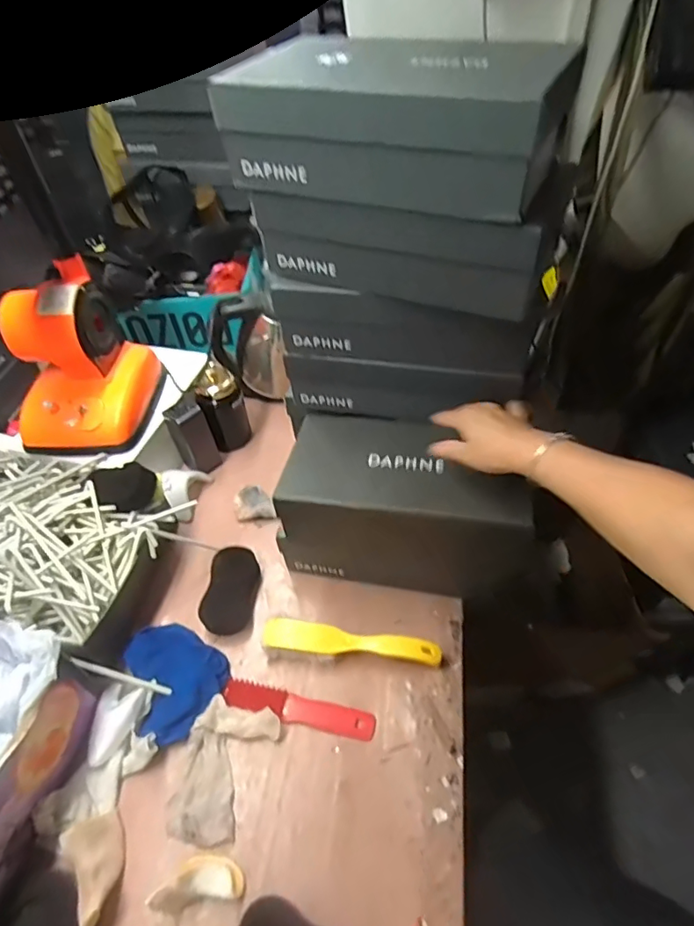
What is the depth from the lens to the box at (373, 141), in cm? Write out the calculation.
Opposite edges: (210, 108), (568, 115)
Physical size across the line of sight ~ 34.1 cm
Apparent size = sqrt((568 - 210)**2 + (115 - 108)**2) = 358 px
Focal length ~ 530 px
Distance from the camera = focal length * physical size / apparent size = 530 * 34.1 / 358 = 50.5 cm
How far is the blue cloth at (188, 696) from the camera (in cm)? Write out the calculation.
Opposite edges: (209, 644), (140, 735)
Physical size across the line of sight ~ 14.8 cm
Apparent size = sqrt((209 - 140)**2 + (735 - 644)**2) = 114 px
Distance from the camera = focal length * physical size / apparent size = 530 * 14.8 / 114 = 68.8 cm
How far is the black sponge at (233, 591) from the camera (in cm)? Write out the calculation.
Opposite edges: (242, 547), (219, 637)
Physical size across the line of sight ~ 13.3 cm
Apparent size = sqrt((242 - 219)**2 + (637 - 547)**2) = 93 px
Distance from the camera = focal length * physical size / apparent size = 530 * 13.3 / 93 = 75.8 cm
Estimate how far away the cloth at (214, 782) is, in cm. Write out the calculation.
Opposite edges: (266, 708), (200, 848)
Physical size across the line of sight ~ 18.0 cm
Apparent size = sqrt((266 - 200)**2 + (848 - 708)**2) = 155 px
Distance from the camera = focal length * physical size / apparent size = 530 * 18.0 / 155 = 61.5 cm
